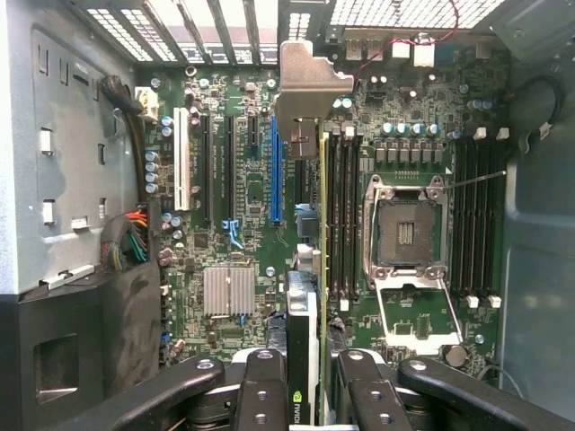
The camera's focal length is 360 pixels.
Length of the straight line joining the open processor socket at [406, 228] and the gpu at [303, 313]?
roughly 0.219 metres
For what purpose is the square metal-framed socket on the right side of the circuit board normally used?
Holding a computer processor
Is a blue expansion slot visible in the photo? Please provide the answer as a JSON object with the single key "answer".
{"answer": "yes"}
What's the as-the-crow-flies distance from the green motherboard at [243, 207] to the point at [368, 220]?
Just about 0.112 metres.
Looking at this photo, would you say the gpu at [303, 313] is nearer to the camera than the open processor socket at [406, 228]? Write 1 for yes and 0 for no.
1
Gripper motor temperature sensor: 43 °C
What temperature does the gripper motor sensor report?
The gripper motor temperature sensor reports 43 °C.
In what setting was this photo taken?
The photo was taken inside an open computer case.
